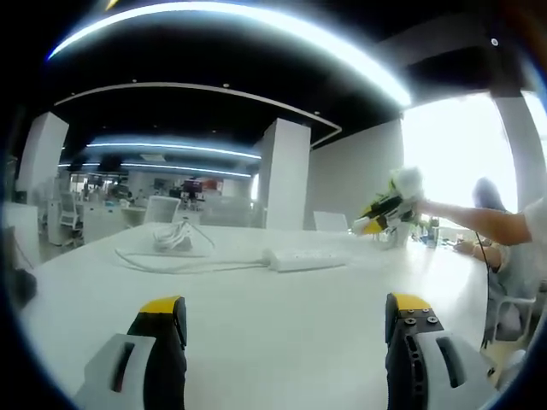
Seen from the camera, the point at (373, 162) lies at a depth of 2.39 m.
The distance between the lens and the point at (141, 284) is 0.18 m.
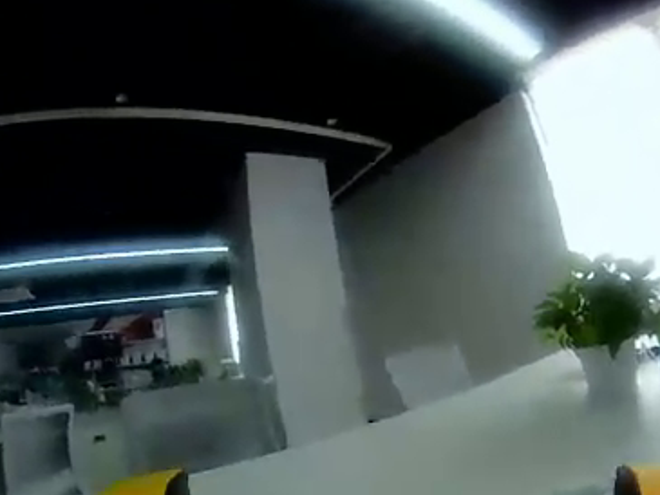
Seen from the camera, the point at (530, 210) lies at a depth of 2.13 m.
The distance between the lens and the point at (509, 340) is 2.22 m.
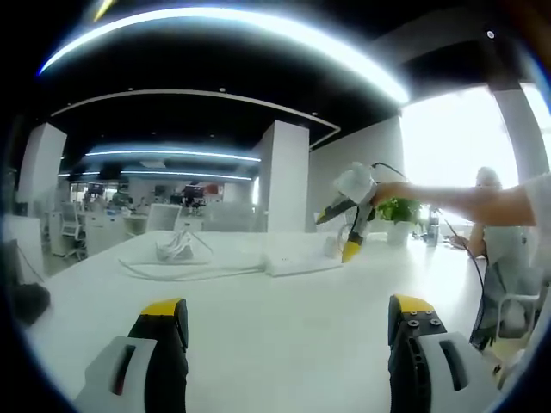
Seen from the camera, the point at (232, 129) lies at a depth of 3.27 m.
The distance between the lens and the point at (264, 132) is 3.36 m.
